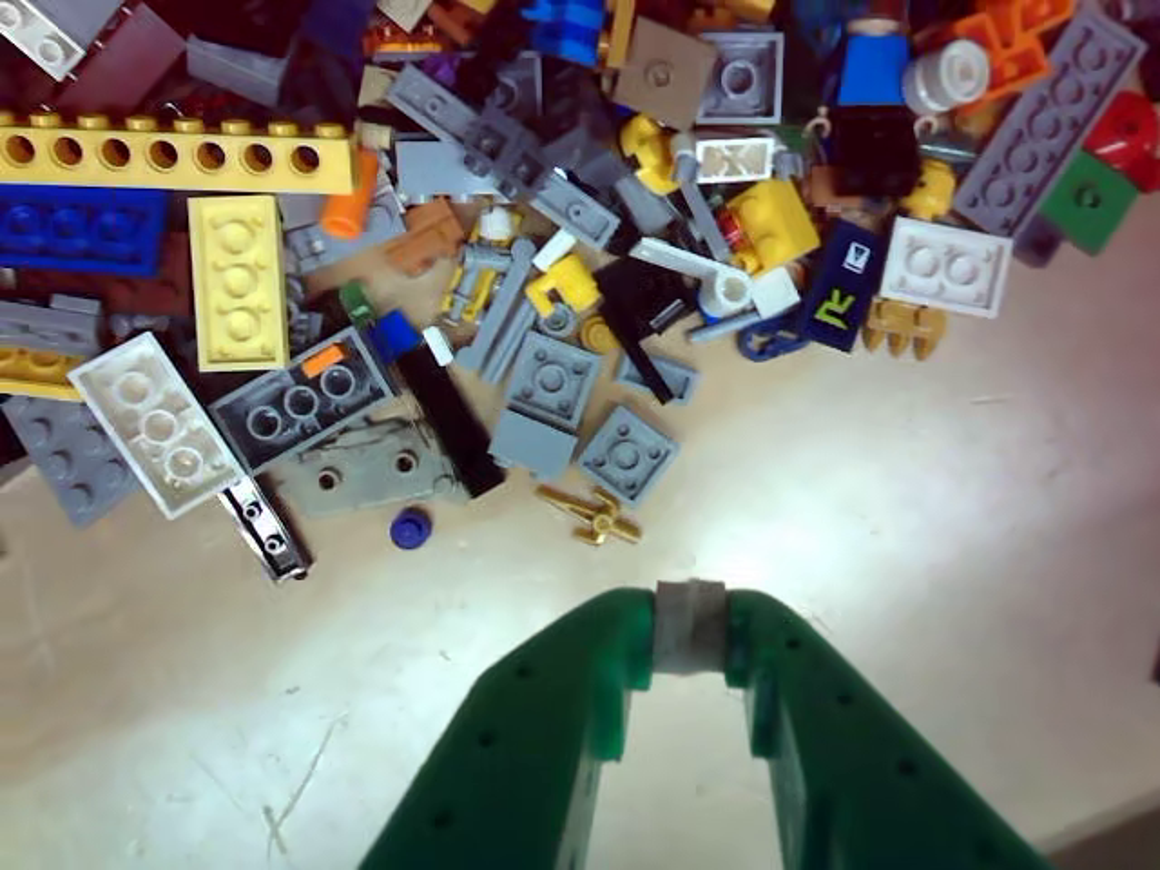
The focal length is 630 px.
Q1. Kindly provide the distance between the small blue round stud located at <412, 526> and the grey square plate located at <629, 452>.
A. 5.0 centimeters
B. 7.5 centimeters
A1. A

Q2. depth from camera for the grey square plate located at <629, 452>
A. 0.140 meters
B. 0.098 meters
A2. A

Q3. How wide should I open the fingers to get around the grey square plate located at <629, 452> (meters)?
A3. 0.017 meters

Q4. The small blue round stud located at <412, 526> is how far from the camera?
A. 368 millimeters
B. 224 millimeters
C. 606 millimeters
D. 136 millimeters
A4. D

